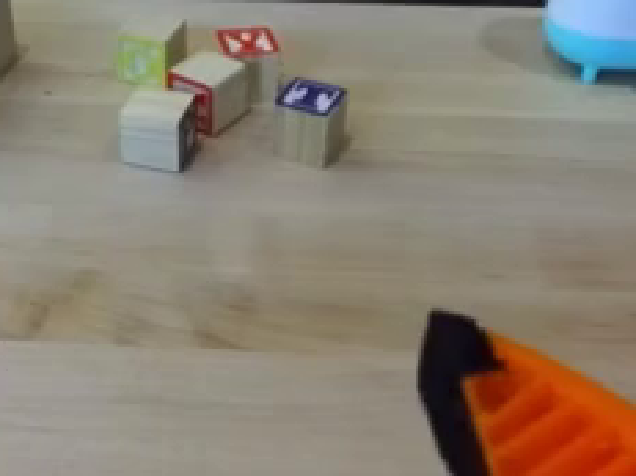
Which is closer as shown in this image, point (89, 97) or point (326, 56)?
point (89, 97)

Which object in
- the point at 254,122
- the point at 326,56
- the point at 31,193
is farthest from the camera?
the point at 326,56

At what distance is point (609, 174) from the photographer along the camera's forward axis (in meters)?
0.52

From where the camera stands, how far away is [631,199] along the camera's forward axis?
1.646ft

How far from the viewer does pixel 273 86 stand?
54.9cm

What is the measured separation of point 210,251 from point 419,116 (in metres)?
0.16

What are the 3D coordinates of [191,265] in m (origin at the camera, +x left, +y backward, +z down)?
(0.056, -0.437, 0.012)

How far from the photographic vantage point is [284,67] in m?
0.58

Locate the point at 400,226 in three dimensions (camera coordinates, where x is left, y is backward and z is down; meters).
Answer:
(-0.037, -0.470, -0.005)

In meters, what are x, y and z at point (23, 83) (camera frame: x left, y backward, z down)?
(0.164, -0.547, -0.086)

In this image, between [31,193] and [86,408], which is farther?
[31,193]

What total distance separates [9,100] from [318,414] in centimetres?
26.8

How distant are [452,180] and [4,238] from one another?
21.7 cm

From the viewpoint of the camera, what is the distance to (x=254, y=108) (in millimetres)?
541

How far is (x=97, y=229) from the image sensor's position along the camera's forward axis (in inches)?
17.76

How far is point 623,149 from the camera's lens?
537 mm

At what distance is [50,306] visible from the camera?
409 mm

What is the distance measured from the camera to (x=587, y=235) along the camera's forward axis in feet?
1.57

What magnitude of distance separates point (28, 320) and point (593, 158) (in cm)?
29.3

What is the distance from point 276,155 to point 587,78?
0.19 metres

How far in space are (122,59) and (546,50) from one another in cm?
25.0

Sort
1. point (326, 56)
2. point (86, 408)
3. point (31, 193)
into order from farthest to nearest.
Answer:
point (326, 56) → point (31, 193) → point (86, 408)
